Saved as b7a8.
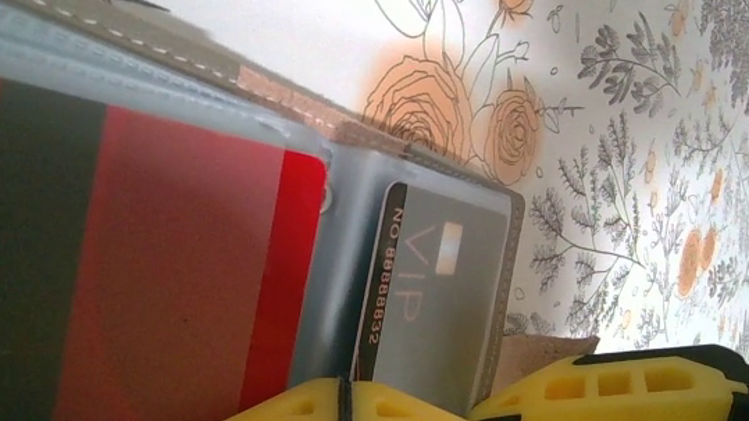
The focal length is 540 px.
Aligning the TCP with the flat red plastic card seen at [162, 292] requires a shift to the left.
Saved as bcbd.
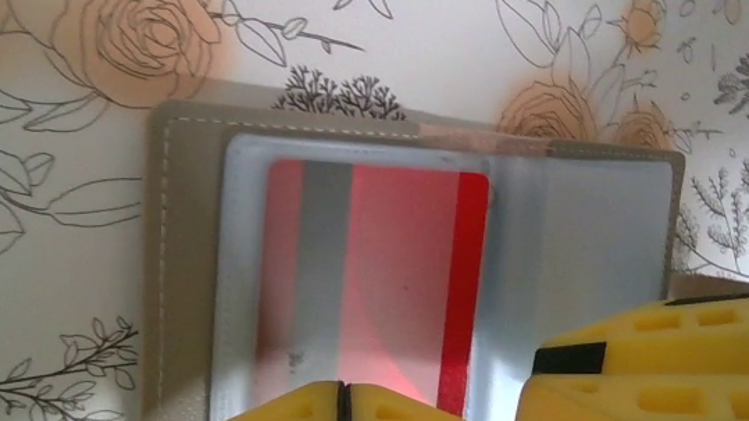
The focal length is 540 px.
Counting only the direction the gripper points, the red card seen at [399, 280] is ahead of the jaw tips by 29 millimetres.
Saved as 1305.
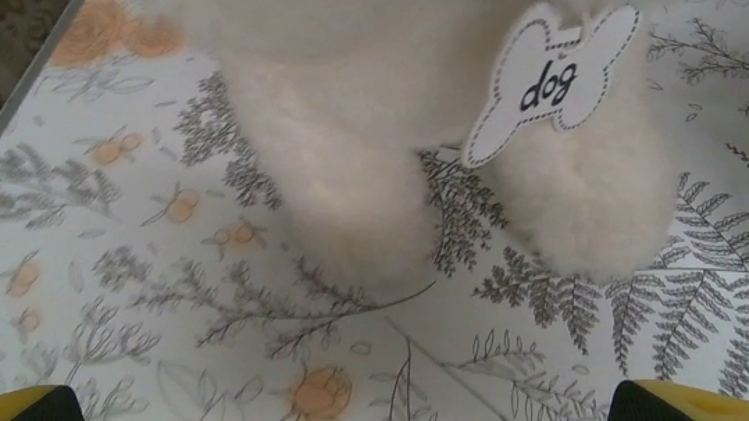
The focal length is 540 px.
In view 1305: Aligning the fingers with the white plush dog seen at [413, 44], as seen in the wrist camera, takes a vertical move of 55 millimetres up.
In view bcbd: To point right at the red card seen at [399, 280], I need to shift 12 millimetres to the right and 7 millimetres up.
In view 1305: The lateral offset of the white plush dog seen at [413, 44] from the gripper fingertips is 14 millimetres to the right.
